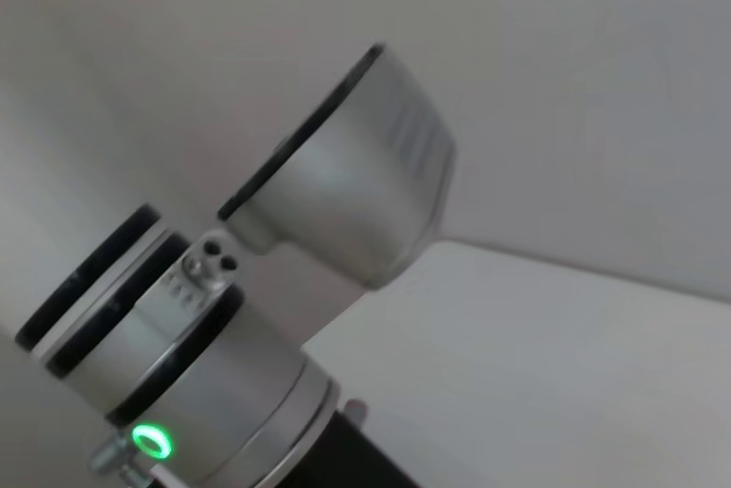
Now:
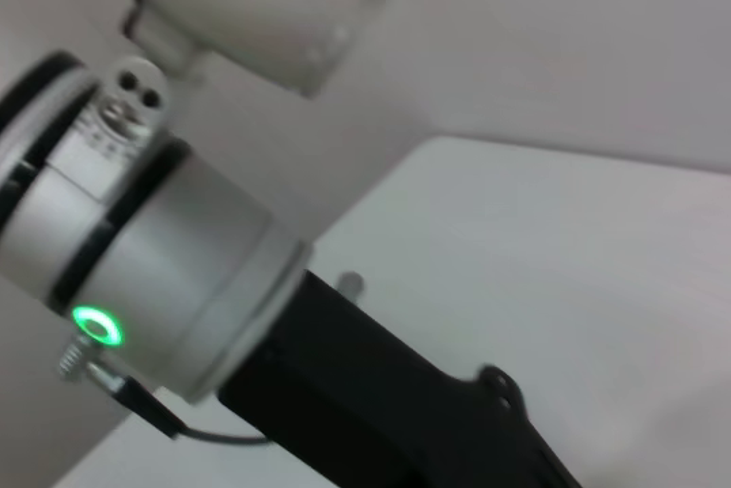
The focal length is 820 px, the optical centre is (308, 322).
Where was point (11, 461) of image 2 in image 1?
out of view
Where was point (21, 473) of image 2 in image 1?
out of view
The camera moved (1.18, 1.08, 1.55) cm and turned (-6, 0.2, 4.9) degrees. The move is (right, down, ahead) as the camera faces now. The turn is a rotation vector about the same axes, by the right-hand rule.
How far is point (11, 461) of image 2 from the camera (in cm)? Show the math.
Match in image 1: out of view, so can't triangulate
Estimated depth ≈ 122.6 cm
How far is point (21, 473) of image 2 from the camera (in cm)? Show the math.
Match in image 1: out of view, so can't triangulate
Estimated depth ≈ 124.0 cm
